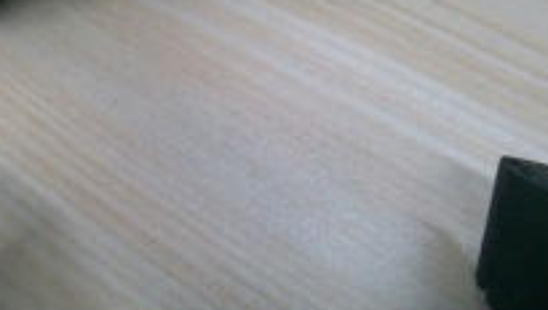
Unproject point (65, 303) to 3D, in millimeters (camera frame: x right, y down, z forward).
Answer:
(-36, 25, 95)

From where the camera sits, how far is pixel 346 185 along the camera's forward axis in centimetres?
11.3

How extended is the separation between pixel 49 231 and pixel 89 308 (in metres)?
0.016

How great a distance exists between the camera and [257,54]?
0.123 meters

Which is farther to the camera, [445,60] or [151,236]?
[445,60]

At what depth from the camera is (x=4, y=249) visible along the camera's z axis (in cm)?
9.7

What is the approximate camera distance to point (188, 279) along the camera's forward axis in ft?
0.330

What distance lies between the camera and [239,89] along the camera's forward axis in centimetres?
11.8

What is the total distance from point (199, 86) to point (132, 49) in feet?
0.055

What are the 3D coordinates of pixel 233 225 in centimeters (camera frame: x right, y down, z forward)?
(-0.8, 1.3, 10.6)

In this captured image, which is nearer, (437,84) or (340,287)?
(340,287)

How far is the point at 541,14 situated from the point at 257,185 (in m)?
0.076

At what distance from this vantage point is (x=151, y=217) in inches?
4.10

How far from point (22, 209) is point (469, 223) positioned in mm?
81

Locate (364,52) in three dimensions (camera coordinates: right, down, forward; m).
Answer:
(0.018, -0.022, 0.127)

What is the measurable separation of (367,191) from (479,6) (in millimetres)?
53

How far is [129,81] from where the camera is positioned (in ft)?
0.379

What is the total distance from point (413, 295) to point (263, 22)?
6.2 centimetres

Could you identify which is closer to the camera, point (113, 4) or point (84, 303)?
point (84, 303)

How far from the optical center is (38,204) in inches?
4.01

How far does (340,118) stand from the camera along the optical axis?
119 mm
